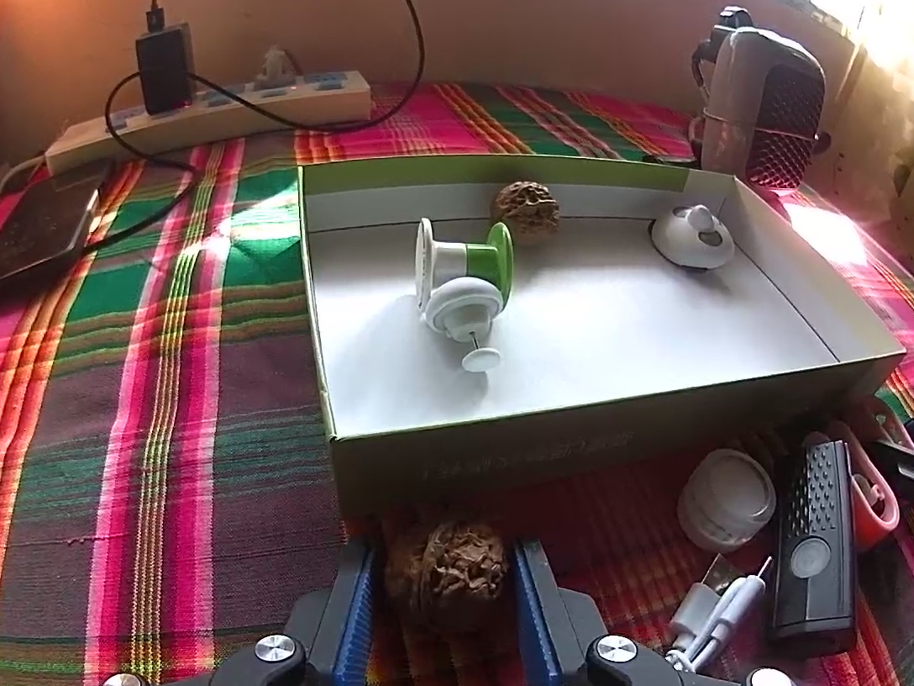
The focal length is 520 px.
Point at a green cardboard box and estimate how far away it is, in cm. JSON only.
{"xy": [569, 425], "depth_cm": 12.2}
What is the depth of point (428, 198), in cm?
21.8
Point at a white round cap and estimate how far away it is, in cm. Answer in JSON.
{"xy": [726, 499], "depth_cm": 12.6}
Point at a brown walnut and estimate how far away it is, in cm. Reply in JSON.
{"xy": [448, 574], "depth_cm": 10.3}
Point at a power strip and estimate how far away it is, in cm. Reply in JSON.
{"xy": [226, 108], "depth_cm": 29.4}
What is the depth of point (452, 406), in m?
0.160
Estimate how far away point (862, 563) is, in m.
0.133
